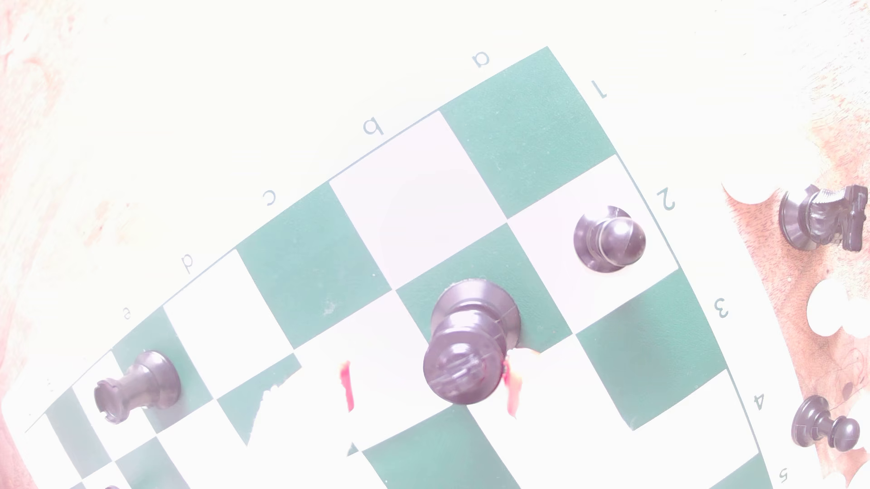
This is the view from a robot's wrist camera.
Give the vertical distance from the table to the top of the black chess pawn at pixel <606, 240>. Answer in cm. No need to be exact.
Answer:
3
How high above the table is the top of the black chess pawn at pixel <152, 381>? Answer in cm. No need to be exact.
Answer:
3
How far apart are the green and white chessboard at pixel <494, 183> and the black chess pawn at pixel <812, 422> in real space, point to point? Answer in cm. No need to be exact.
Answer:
14
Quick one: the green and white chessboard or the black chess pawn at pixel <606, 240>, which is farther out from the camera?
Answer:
green and white chessboard
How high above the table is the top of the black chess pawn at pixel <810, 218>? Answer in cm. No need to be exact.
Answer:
4
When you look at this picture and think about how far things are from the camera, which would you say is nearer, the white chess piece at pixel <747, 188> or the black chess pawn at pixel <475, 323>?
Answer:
black chess pawn
